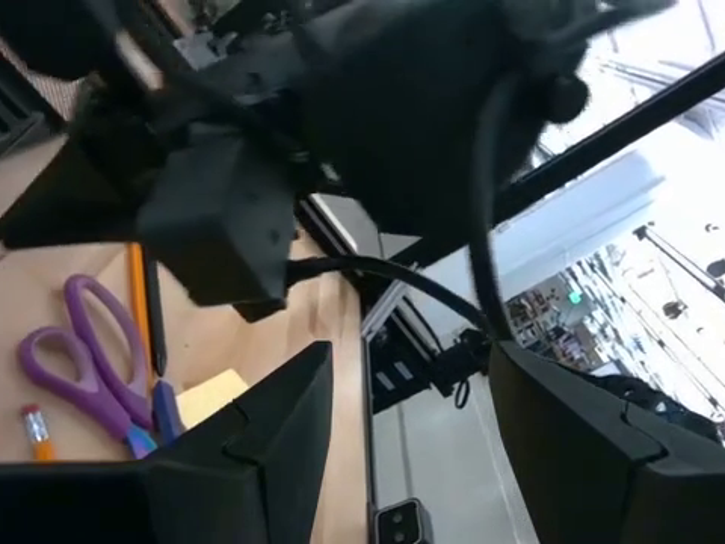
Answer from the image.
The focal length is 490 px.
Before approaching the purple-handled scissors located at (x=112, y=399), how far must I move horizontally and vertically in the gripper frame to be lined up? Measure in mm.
The sideways and vertical offset from the gripper's axis to the purple-handled scissors located at (x=112, y=399) is 160 mm to the left and 107 mm down.
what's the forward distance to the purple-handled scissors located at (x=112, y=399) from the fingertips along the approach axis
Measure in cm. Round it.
The forward distance from the fingertips along the gripper's axis to the purple-handled scissors located at (x=112, y=399) is 14 cm.
